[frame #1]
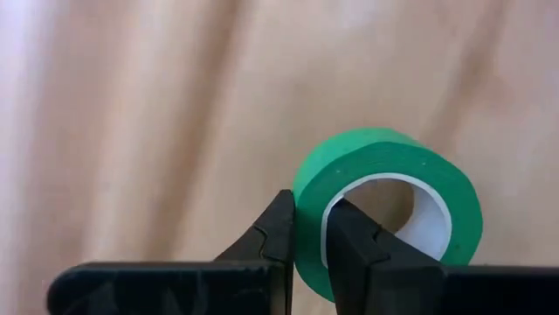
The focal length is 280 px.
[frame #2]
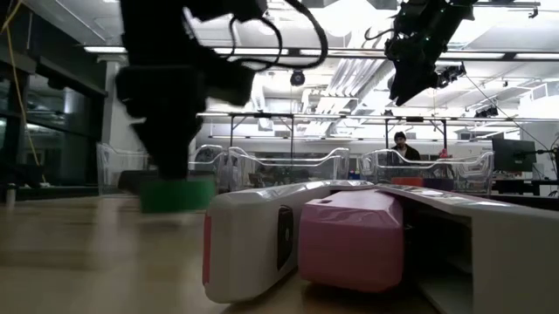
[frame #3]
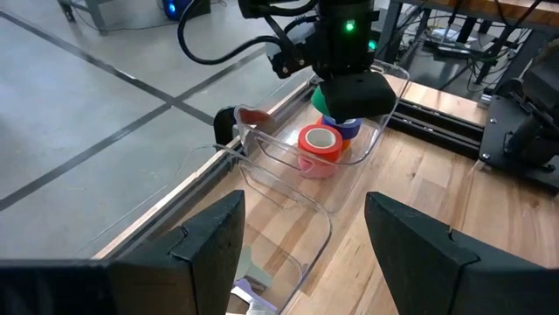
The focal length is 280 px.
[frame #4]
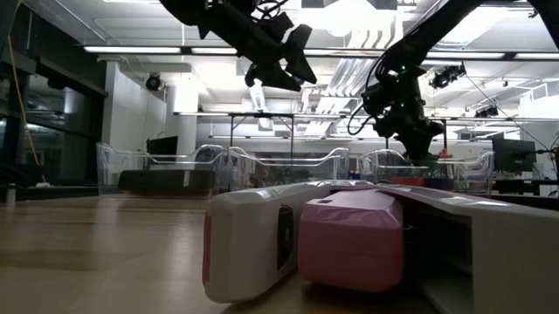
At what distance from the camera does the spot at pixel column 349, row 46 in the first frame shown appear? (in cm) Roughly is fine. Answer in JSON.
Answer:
{"value_cm": 12}
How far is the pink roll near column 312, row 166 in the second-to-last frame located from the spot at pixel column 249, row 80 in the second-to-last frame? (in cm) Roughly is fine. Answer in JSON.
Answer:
{"value_cm": 193}
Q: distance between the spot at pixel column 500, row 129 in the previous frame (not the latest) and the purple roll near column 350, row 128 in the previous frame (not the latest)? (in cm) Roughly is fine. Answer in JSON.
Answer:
{"value_cm": 27}
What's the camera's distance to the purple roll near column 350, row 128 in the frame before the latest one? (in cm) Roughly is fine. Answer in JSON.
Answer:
{"value_cm": 42}
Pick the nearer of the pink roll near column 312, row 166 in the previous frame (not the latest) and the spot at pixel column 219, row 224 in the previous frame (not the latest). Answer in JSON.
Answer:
{"value": "spot at pixel column 219, row 224 in the previous frame (not the latest)"}
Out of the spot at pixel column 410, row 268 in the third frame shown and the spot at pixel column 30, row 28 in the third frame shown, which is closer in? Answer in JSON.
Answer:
{"value": "spot at pixel column 410, row 268 in the third frame shown"}
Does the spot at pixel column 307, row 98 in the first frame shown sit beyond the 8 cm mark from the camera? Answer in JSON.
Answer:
{"value": true}
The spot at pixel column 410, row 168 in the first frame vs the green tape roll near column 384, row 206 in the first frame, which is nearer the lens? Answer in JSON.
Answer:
{"value": "spot at pixel column 410, row 168 in the first frame"}
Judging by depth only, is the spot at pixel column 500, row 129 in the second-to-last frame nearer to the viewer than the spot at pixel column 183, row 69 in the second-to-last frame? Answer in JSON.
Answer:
{"value": true}
